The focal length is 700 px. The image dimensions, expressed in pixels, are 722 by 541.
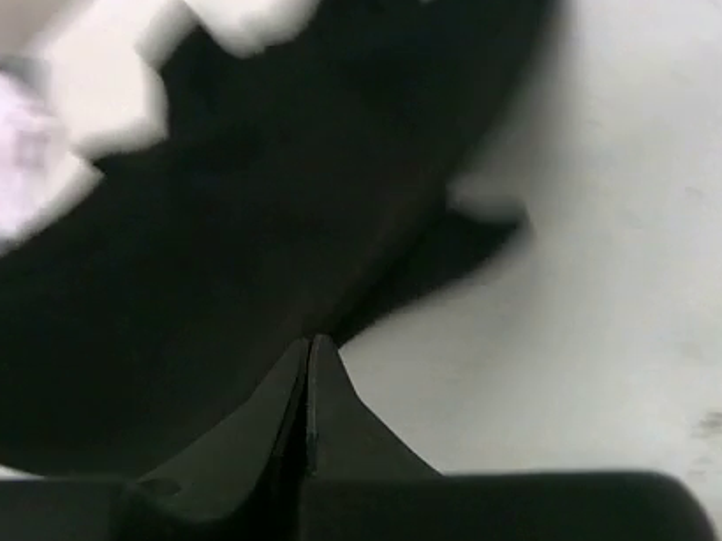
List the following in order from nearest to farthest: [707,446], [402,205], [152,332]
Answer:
[707,446] → [402,205] → [152,332]

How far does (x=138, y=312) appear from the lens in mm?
407

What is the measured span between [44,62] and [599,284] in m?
0.66

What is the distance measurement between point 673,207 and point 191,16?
14.83 inches

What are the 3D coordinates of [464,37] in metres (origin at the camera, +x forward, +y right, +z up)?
(0.323, 0.048, 0.109)

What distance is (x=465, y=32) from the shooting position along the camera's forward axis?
323 mm

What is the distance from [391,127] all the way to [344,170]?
0.03 meters

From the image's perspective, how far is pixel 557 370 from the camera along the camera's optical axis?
0.28 meters

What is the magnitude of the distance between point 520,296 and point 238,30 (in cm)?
28.5

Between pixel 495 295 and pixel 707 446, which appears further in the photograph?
pixel 495 295

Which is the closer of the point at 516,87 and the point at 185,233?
the point at 516,87

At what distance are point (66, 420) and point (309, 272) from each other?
0.518ft

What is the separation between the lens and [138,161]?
1.594 feet

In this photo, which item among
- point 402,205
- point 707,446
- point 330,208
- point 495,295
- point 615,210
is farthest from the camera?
point 330,208

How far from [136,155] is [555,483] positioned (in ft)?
1.63

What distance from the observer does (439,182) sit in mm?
320

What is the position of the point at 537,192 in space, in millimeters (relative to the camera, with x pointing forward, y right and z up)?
(291, 74, 32)

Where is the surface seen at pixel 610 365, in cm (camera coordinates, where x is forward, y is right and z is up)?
(26.2, 9.3, -3.5)

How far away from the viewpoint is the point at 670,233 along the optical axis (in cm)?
25.2

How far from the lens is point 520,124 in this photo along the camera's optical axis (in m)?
0.30

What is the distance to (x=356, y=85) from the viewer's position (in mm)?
360

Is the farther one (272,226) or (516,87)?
(272,226)

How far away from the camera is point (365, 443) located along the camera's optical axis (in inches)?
3.55
